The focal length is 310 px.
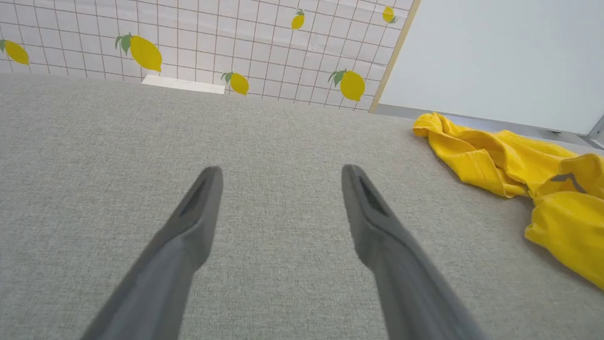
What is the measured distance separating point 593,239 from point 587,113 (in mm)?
1538

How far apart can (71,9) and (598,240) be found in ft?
3.220

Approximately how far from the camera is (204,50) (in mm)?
767

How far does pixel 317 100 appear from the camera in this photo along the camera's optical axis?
0.908m

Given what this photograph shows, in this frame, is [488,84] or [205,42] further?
[488,84]

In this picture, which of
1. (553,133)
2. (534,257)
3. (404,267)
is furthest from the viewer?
(553,133)

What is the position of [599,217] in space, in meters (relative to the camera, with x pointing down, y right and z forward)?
(0.035, 0.222, 0.241)

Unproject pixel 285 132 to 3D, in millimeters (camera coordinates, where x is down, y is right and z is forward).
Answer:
(-40, -17, 314)

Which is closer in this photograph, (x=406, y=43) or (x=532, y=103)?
(x=406, y=43)

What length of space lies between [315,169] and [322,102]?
683 millimetres

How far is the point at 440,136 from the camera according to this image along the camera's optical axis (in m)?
0.348

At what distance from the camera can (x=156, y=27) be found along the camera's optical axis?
0.710 metres

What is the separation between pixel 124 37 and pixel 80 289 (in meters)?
0.773

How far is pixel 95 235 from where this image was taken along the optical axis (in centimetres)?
17.1

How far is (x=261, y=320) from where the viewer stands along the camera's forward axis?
0.161 metres

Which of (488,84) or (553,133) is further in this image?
(553,133)

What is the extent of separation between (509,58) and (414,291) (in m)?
1.347

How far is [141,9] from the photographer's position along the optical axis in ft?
2.225

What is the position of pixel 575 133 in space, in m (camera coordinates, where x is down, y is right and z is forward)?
(-0.162, 1.217, 1.427)

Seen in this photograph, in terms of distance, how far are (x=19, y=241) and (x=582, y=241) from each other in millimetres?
376

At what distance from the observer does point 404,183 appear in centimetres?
28.8

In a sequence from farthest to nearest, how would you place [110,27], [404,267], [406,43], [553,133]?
1. [553,133]
2. [406,43]
3. [110,27]
4. [404,267]

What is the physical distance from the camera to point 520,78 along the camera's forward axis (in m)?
1.188
